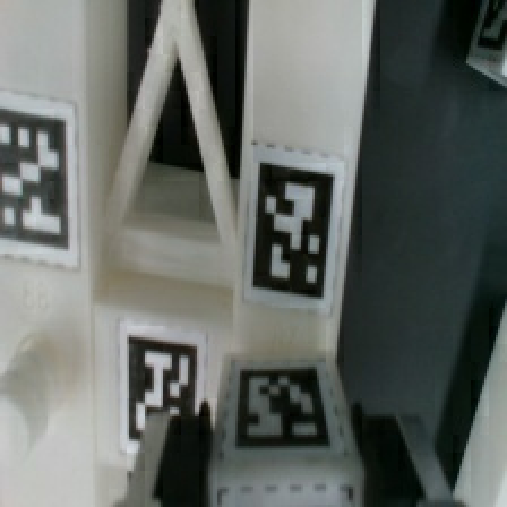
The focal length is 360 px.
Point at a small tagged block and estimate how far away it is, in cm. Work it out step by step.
Location: (161, 367)
Edge pixels: (121, 388), (204, 388)
Size in pixels = 204 - 121 = 83 px
Physical size ≈ 2.6 cm
Depth = focal length × physical size / size in pixels = 360 × 2.6 / 83 = 11.3 cm
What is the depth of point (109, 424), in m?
0.115
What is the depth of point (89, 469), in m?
0.117
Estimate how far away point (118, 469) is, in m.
0.117
